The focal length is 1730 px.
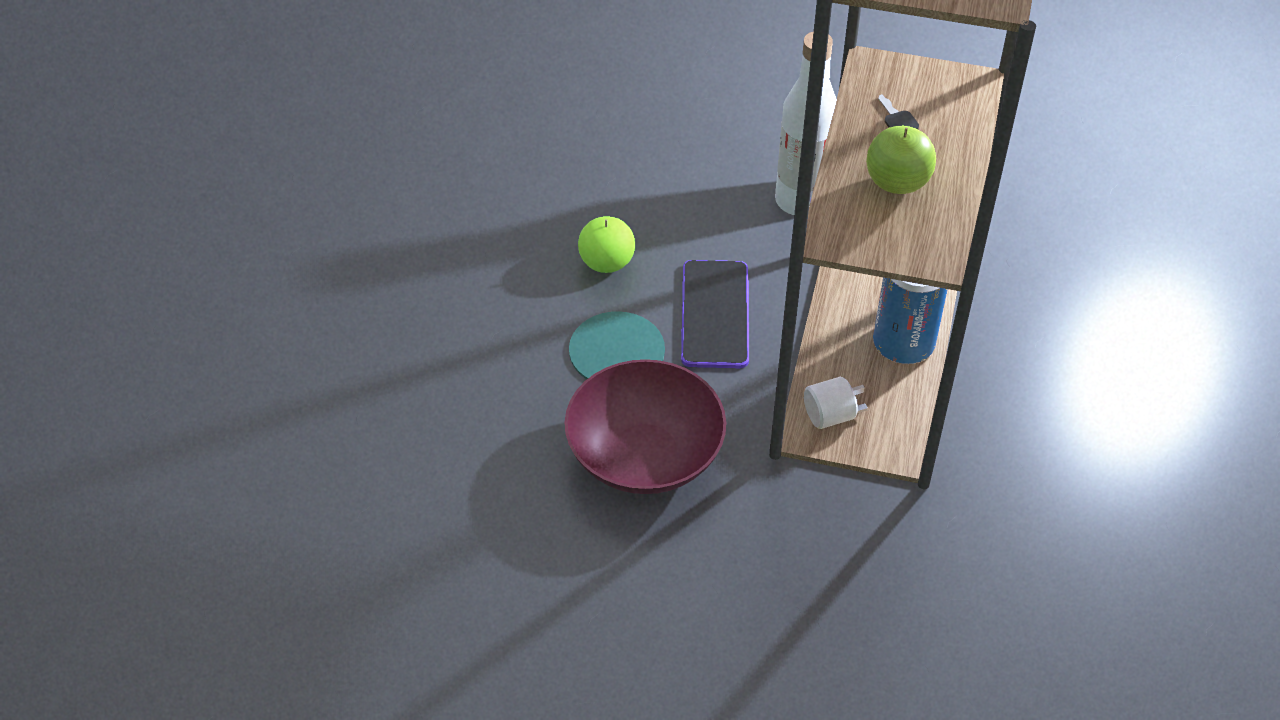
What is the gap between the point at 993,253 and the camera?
6.296ft

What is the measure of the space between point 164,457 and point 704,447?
54.3cm

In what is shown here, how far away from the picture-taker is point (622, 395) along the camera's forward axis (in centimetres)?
176.6

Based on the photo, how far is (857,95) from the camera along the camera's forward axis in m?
1.644

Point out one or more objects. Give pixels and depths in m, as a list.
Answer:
- can (908, 320): 1.750 m
- key (897, 116): 1.622 m

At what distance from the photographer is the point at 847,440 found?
1746mm

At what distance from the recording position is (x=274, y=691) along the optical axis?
1.574 m

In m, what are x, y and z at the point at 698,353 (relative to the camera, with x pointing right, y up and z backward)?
(0.061, 0.007, -1.816)

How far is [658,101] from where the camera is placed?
2073mm

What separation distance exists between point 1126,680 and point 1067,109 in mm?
768

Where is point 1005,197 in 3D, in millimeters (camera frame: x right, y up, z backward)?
(417, 186, -1974)

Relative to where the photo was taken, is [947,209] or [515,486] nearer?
[947,209]

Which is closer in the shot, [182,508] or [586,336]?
[182,508]

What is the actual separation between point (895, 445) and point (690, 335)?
250mm

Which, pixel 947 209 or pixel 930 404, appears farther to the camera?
pixel 930 404

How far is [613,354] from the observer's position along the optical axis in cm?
182.0

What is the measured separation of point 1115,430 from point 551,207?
66.5 centimetres

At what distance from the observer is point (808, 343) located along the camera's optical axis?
5.991 ft
